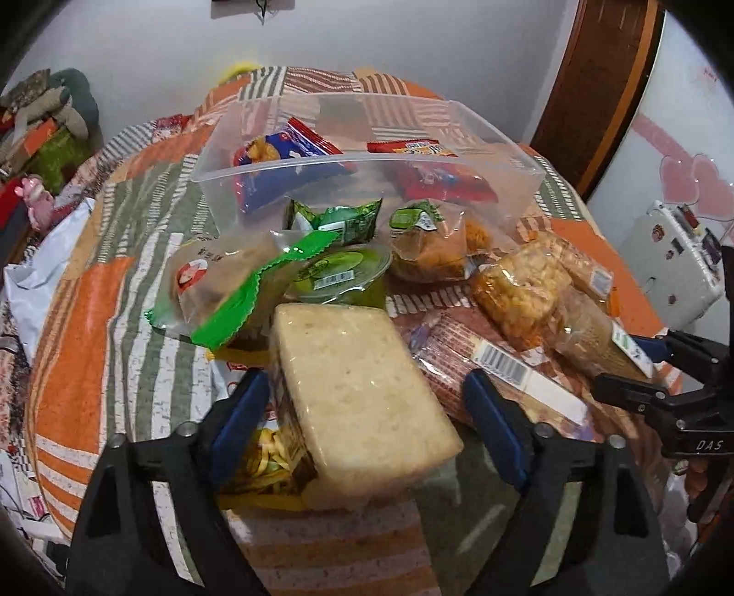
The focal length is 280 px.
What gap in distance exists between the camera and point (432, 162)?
16.4 cm

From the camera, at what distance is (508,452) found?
0.218 ft

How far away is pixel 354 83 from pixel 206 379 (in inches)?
30.37

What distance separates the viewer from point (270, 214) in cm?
17.3

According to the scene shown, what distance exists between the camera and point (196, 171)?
0.452 feet

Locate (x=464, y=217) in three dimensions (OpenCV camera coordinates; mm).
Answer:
(55, -45, 151)

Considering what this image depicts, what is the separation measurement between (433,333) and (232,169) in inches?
5.71

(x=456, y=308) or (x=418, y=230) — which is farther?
(x=456, y=308)

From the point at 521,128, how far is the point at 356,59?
151.3 cm

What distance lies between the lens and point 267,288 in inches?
4.23

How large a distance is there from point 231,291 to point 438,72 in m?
1.92

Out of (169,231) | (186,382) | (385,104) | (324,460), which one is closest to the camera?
(324,460)

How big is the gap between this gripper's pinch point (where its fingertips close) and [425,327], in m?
0.04

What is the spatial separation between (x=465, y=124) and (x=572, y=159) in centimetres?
199.4

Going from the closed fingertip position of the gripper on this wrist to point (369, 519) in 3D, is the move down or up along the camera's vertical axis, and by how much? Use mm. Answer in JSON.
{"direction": "down", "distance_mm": 60}

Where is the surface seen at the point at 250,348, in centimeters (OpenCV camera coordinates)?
(-5.2, 2.3, 11.5)

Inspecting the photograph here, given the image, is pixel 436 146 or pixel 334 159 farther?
pixel 436 146

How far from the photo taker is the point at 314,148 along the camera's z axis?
0.22 metres

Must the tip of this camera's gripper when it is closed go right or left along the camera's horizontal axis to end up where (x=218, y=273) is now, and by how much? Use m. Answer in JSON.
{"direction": "left", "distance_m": 0.057}

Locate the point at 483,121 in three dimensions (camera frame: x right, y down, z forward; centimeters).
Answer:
(11.8, -18.0, 23.1)

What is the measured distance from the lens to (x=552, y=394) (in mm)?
114

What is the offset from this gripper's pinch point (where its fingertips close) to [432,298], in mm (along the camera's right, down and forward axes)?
(41, -34, 46)

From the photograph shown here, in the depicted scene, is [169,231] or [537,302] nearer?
[537,302]

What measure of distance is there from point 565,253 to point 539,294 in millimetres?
84

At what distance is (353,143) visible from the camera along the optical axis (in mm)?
294

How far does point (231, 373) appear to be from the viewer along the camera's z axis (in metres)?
0.11

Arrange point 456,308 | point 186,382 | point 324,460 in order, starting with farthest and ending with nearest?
1. point 456,308
2. point 186,382
3. point 324,460
